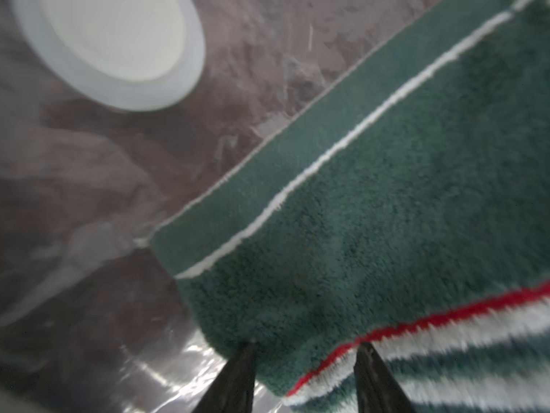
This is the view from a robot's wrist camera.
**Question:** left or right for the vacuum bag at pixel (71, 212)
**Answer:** Should be left.

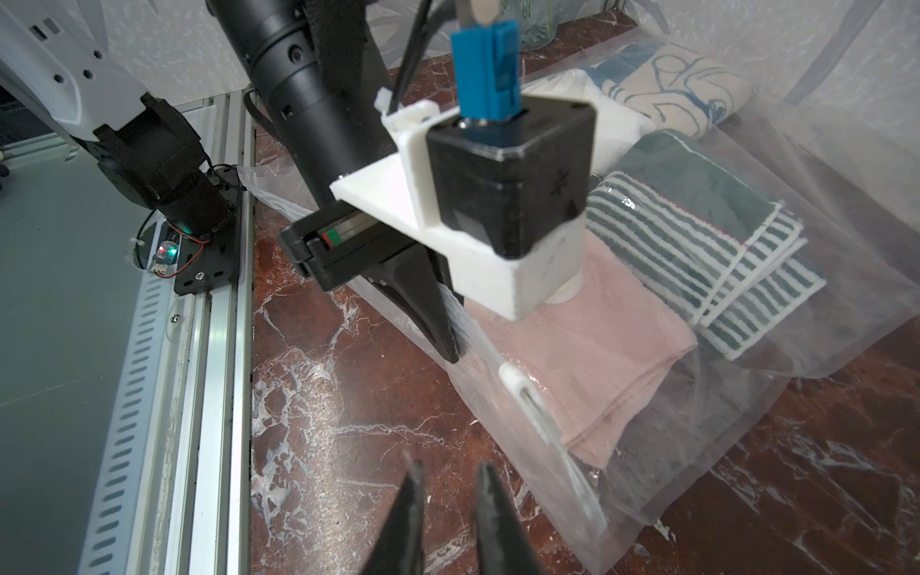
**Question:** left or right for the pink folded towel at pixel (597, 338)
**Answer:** Should be right.

